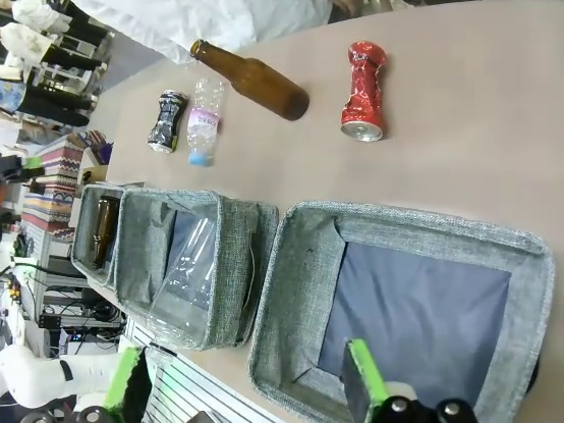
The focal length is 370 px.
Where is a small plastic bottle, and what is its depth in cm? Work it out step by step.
Pixel: (210, 90)
Opposite edges: (189, 119), (217, 124)
Size in the image = √((217 − 189)² + (124 − 119)²) = 28 px
Physical size ≈ 5.3 cm
Depth = focal length × physical size / size in the image = 370 × 5.3 / 28 = 70.0 cm
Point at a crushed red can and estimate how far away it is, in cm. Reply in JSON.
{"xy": [361, 113], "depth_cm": 39.5}
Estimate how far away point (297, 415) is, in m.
0.357
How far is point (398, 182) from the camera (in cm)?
40.1
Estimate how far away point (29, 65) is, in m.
3.645
